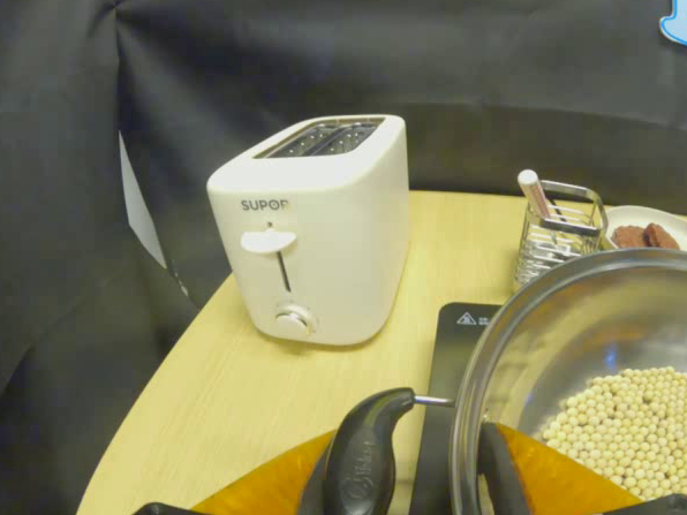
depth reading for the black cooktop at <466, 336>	258 millimetres
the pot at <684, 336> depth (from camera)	170 millimetres
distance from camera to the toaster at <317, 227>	258 millimetres
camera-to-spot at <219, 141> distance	605 millimetres
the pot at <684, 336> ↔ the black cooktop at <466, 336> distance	170 millimetres
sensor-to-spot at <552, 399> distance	177 millimetres
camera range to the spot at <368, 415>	123 millimetres
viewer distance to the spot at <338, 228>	260 millimetres
